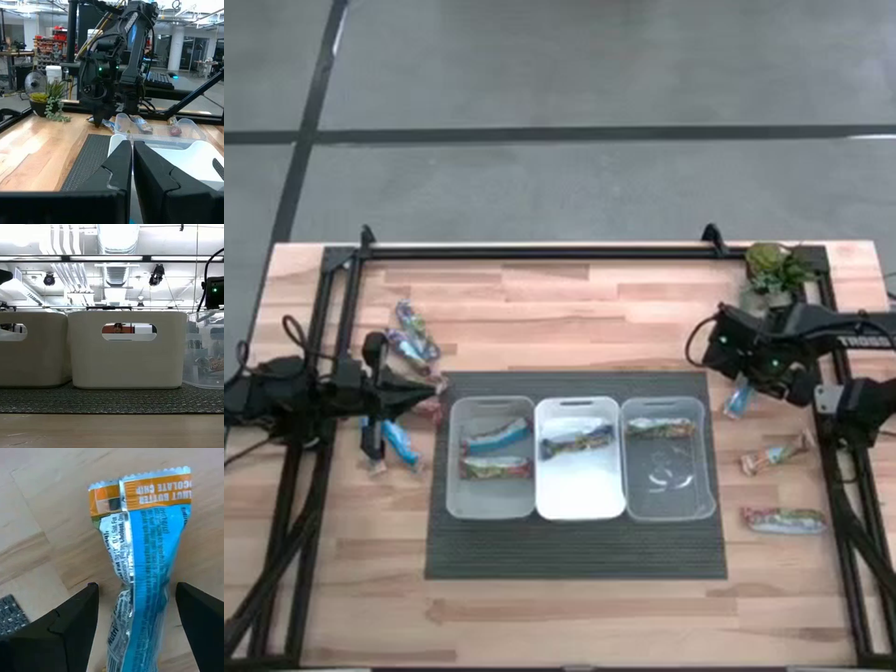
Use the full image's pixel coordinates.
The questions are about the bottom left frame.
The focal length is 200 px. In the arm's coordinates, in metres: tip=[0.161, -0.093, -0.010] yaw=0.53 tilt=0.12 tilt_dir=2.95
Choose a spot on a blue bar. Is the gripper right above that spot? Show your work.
Blue bar: pixel (143, 578)
Going straight down, the gripper lands at: (143, 593)
Gap right in the picture ≈ 0.000 m
Gap up in the picture ≈ 0.020 m
Picture right, in the arm's axes = (cos(yaw), sin(yaw)) = (cos(0.53), sin(0.53)) = (0.863, 0.506)
Picture up, in the arm's axes = (-sin(yaw), cos(yaw)) = (-0.506, 0.863)
Move = gap right × picture right + gap up × picture up = 0.000 × (0.863, 0.506) + 0.020 × (-0.506, 0.863) = (-0.010, 0.017) m
Goal = tip + move = (0.161, -0.093) + (-0.010, 0.017) = (0.151, -0.076) m
Distance to move = √((-0.010)² + 0.017²) = 0.01972 m
Lined up (within 0.02 m)? 0.01972 < 0.02, so yes
